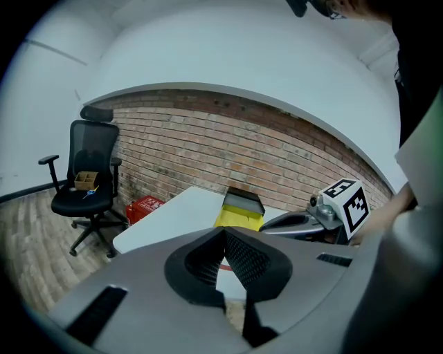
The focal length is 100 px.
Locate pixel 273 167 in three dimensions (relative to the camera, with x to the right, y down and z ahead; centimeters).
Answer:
(35.3, -6.3, 68.2)

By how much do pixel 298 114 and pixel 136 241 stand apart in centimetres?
99.8

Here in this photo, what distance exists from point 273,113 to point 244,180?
0.525 meters

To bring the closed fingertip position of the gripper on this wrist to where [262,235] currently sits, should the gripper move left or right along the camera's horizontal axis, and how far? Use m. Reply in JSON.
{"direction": "right", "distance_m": 0.027}

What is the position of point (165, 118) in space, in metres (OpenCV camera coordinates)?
(-0.456, -0.461, 0.704)

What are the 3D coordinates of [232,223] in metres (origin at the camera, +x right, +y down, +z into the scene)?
(0.043, 0.199, 0.418)

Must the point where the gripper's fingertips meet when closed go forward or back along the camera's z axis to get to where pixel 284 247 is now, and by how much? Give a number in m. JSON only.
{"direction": "back", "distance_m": 0.054}

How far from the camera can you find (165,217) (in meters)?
0.346

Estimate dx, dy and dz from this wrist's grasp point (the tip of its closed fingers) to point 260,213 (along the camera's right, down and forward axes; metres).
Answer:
(0.170, 0.120, 0.353)

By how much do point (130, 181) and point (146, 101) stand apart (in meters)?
0.765

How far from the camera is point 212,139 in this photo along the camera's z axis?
0.695 meters

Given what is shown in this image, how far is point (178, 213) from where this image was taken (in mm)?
393

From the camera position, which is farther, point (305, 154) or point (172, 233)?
point (305, 154)

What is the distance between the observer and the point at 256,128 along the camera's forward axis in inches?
25.82

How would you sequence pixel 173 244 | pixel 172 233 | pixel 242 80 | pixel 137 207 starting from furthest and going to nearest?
pixel 137 207
pixel 242 80
pixel 172 233
pixel 173 244

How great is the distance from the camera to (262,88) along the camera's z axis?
0.481m

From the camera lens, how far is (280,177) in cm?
68.7

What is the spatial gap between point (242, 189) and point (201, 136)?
0.468 meters

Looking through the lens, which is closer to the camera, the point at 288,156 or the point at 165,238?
the point at 165,238

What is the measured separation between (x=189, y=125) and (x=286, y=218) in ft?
2.553

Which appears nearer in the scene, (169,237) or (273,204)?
(169,237)

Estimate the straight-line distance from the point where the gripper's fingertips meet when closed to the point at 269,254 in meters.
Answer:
0.061

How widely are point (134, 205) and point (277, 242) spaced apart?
3.016 ft

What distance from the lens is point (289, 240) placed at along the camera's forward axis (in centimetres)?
6.2

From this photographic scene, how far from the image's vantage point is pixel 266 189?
2.327 feet

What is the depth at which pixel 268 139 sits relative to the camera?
658mm

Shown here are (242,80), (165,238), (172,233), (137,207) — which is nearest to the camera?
(165,238)
